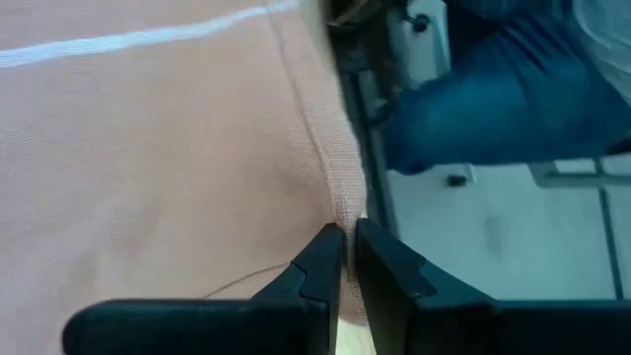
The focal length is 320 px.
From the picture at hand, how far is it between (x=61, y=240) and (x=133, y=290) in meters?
0.035

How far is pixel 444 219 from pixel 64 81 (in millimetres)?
1255

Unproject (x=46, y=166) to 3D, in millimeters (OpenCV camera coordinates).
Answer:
(-114, -6, 132)

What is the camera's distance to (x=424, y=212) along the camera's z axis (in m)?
1.186

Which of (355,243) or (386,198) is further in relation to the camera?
(386,198)

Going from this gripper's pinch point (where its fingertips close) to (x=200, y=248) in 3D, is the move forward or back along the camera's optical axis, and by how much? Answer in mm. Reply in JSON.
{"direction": "forward", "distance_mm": 36}

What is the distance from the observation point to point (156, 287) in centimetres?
14.1

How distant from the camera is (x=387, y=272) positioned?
72 millimetres

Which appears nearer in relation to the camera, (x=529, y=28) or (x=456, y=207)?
(x=529, y=28)

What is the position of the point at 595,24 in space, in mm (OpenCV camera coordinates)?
(426, -241, 487)

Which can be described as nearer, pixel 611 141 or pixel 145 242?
pixel 145 242

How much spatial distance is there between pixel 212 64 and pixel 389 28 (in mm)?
88

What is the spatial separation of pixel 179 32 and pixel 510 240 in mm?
1555

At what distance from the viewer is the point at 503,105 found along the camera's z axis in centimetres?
53.5

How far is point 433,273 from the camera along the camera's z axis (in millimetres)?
68

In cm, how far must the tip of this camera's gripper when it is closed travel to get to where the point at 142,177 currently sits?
9.9

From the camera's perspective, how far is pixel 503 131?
0.545 meters

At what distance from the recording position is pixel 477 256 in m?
1.299

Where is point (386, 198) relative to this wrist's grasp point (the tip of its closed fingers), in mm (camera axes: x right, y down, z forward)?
(33, -8, 90)

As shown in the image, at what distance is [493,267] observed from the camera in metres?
1.337

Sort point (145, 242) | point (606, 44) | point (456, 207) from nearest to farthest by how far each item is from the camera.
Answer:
1. point (145, 242)
2. point (606, 44)
3. point (456, 207)

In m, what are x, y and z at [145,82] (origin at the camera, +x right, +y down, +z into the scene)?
(-0.081, -0.046, 0.148)

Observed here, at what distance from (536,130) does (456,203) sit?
0.745 metres

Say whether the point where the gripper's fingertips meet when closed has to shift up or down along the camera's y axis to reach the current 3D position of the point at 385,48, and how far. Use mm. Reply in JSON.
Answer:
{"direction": "up", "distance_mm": 86}

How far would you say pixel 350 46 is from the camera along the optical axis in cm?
18.5

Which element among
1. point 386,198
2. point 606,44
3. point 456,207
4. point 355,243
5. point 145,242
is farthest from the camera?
point 456,207

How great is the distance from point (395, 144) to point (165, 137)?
0.477m
